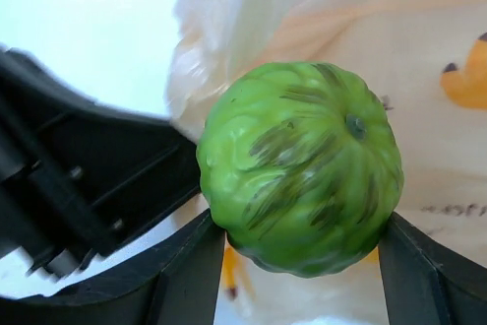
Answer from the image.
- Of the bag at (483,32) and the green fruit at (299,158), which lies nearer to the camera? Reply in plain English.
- Of the bag at (483,32) and the green fruit at (299,158), the lower depth value goes to the green fruit.
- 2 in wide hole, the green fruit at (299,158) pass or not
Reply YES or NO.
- NO.
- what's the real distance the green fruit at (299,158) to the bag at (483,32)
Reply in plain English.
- The distance separating the green fruit at (299,158) and the bag at (483,32) is roughly 20.0 cm.
